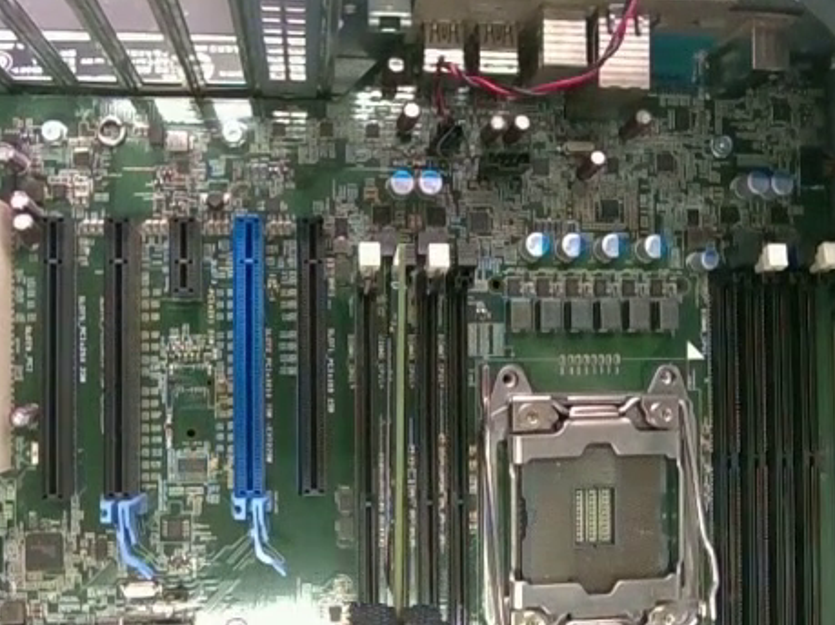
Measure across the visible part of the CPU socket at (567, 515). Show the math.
Real size ≈ 7.9 cm
Edges: (480, 519), (702, 509)
Apparent size = √((702 - 480)² + (519 - 509)²) = 222 px
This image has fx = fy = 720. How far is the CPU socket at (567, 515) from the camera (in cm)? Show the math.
Depth = focal length × real size / apparent size = 720 × 7.9 / 222 = 25.6 cm
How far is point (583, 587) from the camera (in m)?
0.243
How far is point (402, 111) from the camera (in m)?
0.234
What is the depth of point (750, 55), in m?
0.232
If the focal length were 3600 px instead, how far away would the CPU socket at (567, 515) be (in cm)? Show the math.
Depth = focal length × real size / apparent size = 3600 × 7.9 / 222 = 128.1 cm
